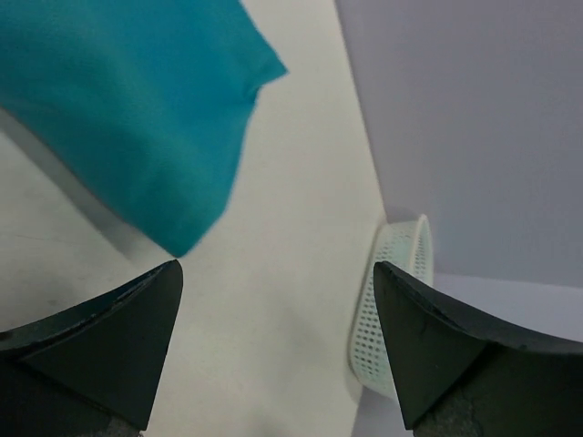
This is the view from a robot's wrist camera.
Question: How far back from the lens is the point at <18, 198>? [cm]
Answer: That's 17.7cm.

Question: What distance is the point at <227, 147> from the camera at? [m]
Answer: It's roughly 0.225m from the lens.

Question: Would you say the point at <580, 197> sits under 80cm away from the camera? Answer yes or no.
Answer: yes

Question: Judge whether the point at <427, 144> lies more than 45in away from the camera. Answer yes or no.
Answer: no

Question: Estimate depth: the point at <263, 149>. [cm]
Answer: I'd estimate 36.2cm.

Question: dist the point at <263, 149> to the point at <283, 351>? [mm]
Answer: Close to 232mm.

